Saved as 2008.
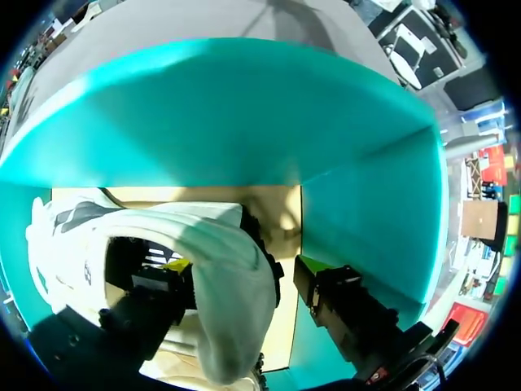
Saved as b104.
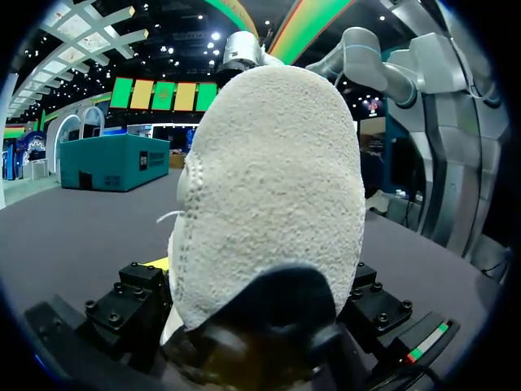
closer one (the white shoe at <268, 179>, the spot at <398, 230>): white shoe at <268, 179>
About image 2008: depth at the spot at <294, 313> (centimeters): 16.0
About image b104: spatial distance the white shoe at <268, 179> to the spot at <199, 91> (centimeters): 558.2
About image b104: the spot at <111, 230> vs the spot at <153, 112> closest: spot at <111, 230>
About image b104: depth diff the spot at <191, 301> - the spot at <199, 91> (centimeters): -431.3
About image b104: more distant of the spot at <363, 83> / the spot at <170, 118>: spot at <170, 118>
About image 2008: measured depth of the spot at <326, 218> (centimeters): 11.8
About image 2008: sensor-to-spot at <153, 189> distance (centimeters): 14.5
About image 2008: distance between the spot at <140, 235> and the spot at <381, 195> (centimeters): 11.3
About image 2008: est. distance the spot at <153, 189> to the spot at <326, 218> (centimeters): 15.5
